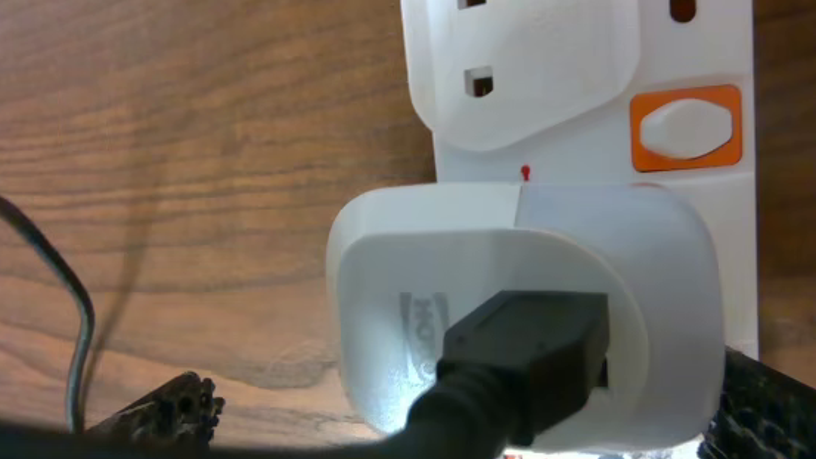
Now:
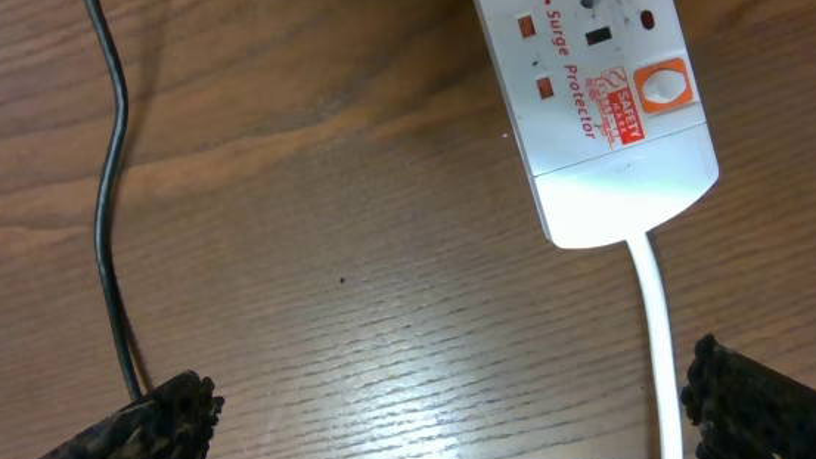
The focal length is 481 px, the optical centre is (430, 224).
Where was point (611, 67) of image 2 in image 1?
out of view
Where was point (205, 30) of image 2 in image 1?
[185, 245]
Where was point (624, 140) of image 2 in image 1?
out of view
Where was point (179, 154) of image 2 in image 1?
[148, 356]
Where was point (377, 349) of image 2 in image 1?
out of view
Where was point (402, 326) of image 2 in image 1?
out of view
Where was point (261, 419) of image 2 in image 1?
out of view
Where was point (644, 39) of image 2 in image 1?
out of view
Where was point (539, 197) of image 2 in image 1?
out of view
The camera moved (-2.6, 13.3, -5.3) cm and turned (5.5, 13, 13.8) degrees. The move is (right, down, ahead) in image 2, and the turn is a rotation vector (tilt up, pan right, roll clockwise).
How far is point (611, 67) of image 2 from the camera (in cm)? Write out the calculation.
Match in image 1: out of view, so can't triangulate
Estimated depth ~ 16.5 cm
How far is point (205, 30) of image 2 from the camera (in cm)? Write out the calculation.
Match in image 1: (185, 245)
Lens distortion: small
With the camera's turn undone = (185, 245) rotated by (-5.5, -13, -13.8) degrees = (43, 382)
Disparity in y = 382 - 30 = 352 px
Pixels from centre = 382 - 224 = 158 px
Depth = (focal length * move down - pixels from centre * move ahead) / disparity = (481 * 13.3 - 158 * (-5.3)) / 352 = (6397.3 - (-837.4)) / 352 = 7234.7 / 352 = 20.6 cm
